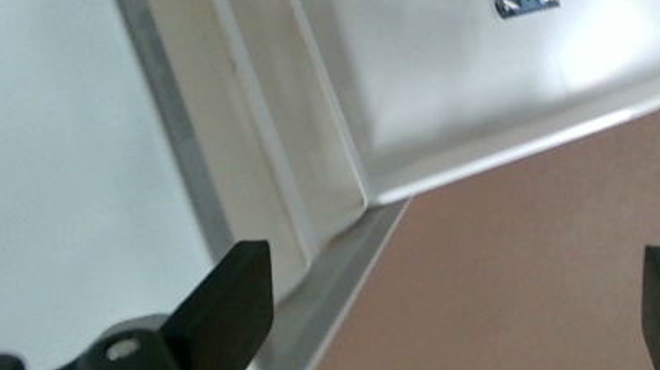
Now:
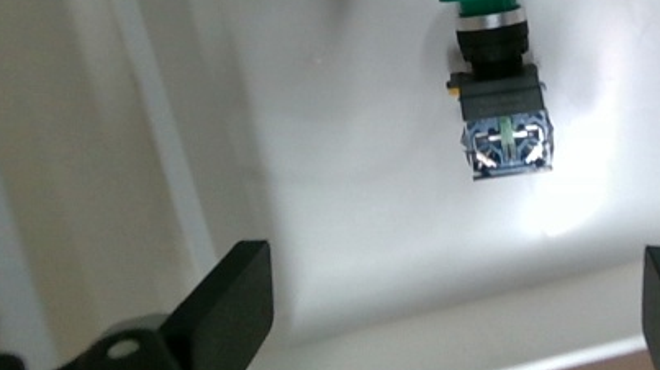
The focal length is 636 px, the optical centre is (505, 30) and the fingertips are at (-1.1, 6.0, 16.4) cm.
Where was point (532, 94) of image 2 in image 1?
out of view
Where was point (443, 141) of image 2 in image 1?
[476, 1]
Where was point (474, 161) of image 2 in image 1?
[502, 6]
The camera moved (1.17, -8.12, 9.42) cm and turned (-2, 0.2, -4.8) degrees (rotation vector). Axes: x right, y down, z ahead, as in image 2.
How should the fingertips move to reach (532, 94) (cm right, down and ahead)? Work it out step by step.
In image 1: out of view, so can't triangulate
Depth by eye ~ 25.4 cm
Right of the camera = (x - centre x) * depth / focal length = (532 - 505) * 25.4 / 636 = 1.1 cm
Down from the camera = (y - centre y) * depth / focal length = (94 - 30) * 25.4 / 636 = 2.6 cm
From the fingertips = (right, down, depth) - fingertips = (1.1, 2.6, 25.4) - (-1.1, 6.0, 16.4) = (2.2, -3.4, 9.0) cm
Between the fingers? no
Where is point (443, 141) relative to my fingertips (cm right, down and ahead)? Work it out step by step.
In image 1: (476, 1)
Lens distortion: small
Without the rotation = (476, 1) rotated by (2, -0.2, 4.8) degrees = (477, -24)
Parallax in y = -24 - 141 = -165 px
Pixels from centre = -24 - 30 = -54 px
Depth = (focal length * move down - pixels from centre * move ahead) / parallax = (636 * (-8.12) - (-54) * 9.42) / (-165) = (-5164.32 - (-508.68)) / (-165) = -4655.64 / (-165) = 28.2 cm
Right of the camera = (x - centre x) * depth / focal length = (443 - 505) * 28.2 / 636 = -2.7 cm
Down from the camera = (y - centre y) * depth / focal length = (141 - 30) * 28.2 / 636 = 4.9 cm
From the fingertips = (right, down, depth) - fingertips = (-2.7, 4.9, 28.2) - (-1.1, 6.0, 16.4) = (-1.6, -1.1, 11.8) cm
Between the fingers? no
